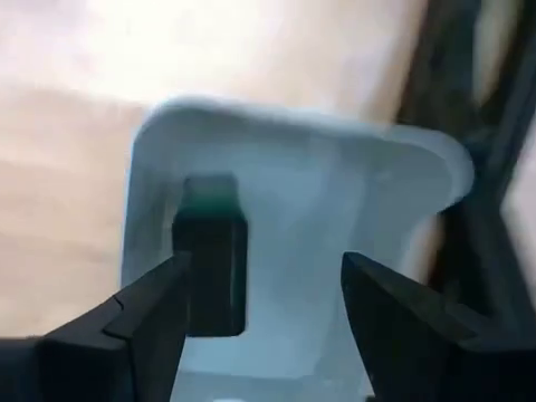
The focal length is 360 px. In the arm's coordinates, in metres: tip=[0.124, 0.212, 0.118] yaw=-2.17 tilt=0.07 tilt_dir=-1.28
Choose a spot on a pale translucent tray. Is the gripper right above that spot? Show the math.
Pale translucent tray: pixel (389, 201)
Where the gripper would land: (241, 173)
Offset right in the picture ≈ 0.089 m
Offset up in the picture ≈ -0.015 m
Picture right, in the arm's axes = (cos(yaw), sin(yaw)) = (cos(-2.17), sin(-2.17)) = (-0.564, -0.826)
Picture up, in the arm's axes = (-sin(yaw), cos(yaw)) = (0.826, -0.564)
Move = offset right · picture right + offset up · picture up = 0.089 · (-0.564, -0.826) + (-0.015) · (0.826, -0.564) = (-0.063, -0.065) m
Target = tip + move = (0.124, 0.212) + (-0.063, -0.065) = (0.061, 0.147) m
Distance to move = √((-0.063)² + (-0.065)²) = 0.091 m
Lined up (within 0.02 m)? 0.091 ≥ 0.02, so no
